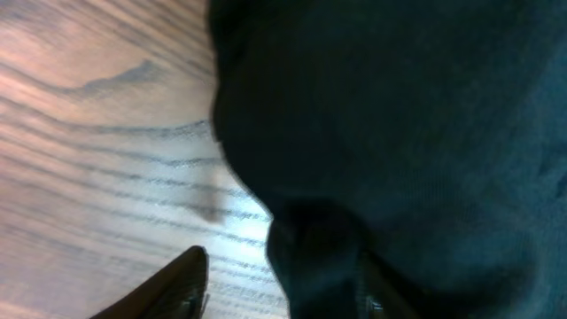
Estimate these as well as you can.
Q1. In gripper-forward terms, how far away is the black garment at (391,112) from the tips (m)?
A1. Around 0.017 metres forward.

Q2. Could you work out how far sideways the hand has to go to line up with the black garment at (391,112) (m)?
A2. Approximately 0.034 metres right.

